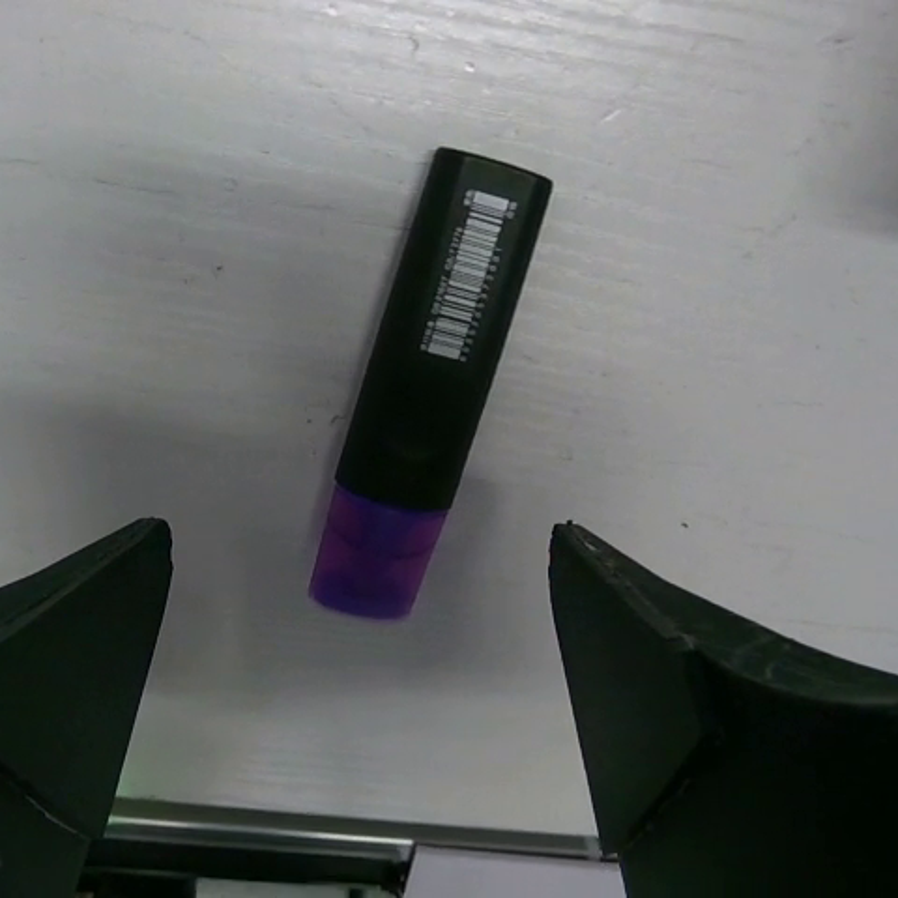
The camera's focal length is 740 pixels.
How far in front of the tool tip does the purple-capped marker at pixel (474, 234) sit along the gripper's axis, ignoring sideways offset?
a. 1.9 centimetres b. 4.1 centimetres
b.
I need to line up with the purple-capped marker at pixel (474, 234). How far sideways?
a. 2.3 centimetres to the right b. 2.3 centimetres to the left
a.
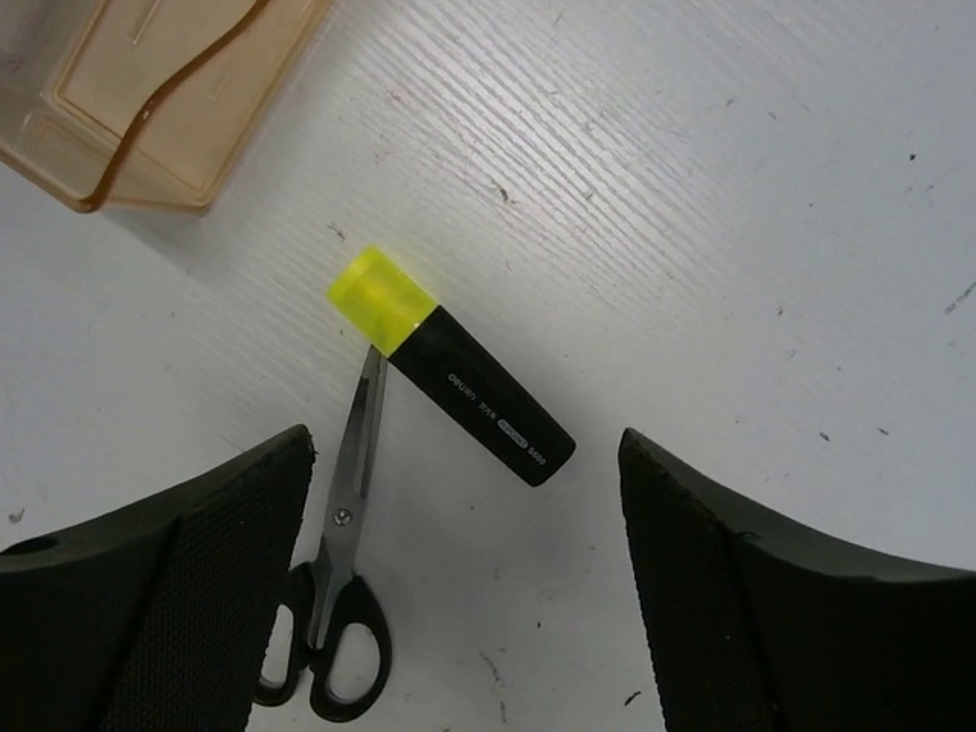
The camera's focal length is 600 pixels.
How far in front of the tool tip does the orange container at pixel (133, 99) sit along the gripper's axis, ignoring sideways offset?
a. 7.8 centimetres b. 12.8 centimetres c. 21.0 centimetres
b.
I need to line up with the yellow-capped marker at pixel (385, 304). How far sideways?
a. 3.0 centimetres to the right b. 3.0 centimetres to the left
b.
